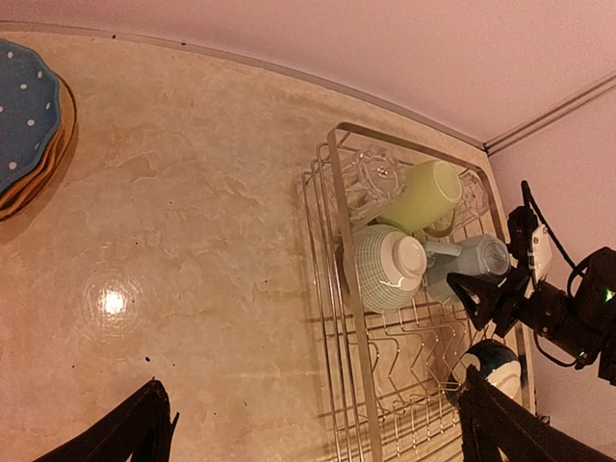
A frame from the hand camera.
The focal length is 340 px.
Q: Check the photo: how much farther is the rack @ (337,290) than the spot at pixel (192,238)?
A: 7.3 centimetres
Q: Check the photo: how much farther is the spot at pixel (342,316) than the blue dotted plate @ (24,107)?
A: 17.1 centimetres
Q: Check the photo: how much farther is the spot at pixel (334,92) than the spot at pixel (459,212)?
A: 8.9 centimetres
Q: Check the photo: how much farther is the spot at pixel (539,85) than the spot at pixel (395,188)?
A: 22.3 centimetres
